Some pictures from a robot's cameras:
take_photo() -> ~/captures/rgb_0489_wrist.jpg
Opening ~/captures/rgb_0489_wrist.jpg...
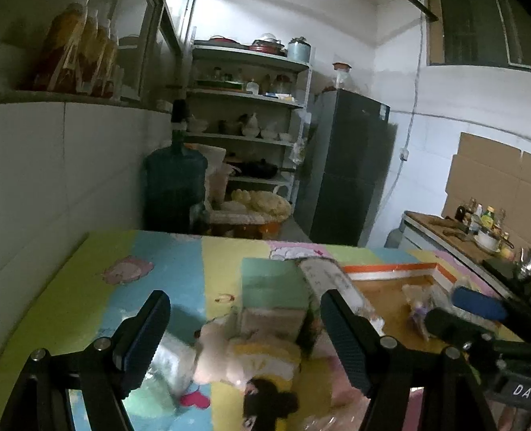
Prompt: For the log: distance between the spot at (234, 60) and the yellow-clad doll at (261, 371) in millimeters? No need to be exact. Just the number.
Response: 2250

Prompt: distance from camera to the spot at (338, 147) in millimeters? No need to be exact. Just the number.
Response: 1877

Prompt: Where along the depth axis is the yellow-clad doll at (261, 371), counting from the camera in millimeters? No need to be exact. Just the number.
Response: 160

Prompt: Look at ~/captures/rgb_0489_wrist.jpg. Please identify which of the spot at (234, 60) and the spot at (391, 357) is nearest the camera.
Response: spot at (391, 357)

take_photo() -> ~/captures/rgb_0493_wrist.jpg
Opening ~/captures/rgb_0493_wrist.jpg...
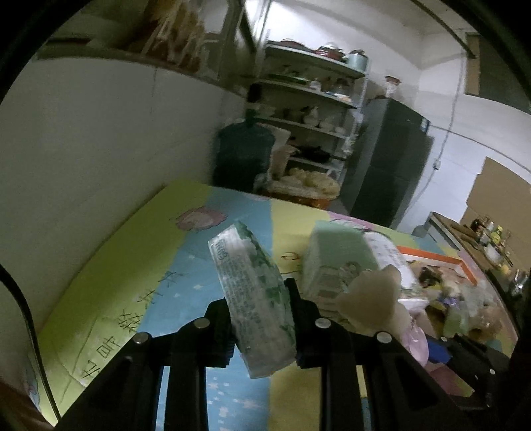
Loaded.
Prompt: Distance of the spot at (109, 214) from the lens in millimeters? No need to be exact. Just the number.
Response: 247

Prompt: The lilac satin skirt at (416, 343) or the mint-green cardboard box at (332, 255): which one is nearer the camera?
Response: lilac satin skirt

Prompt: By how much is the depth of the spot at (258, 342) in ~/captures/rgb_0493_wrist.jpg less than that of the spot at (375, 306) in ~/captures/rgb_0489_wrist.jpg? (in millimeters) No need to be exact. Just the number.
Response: 255

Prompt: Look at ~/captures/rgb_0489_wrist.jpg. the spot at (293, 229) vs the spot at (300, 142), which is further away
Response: spot at (300, 142)

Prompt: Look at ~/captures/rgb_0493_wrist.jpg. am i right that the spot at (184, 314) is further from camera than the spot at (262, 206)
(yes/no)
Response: No.

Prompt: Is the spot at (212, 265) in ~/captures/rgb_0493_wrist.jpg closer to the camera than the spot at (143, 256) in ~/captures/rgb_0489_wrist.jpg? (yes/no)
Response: Yes.

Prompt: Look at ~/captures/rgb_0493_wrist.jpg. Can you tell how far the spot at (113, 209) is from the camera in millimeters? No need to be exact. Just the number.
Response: 255

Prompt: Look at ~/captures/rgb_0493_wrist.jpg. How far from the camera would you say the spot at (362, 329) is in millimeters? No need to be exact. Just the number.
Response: 108

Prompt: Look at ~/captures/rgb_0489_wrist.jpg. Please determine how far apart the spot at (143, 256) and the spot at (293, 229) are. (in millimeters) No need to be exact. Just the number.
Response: 1025

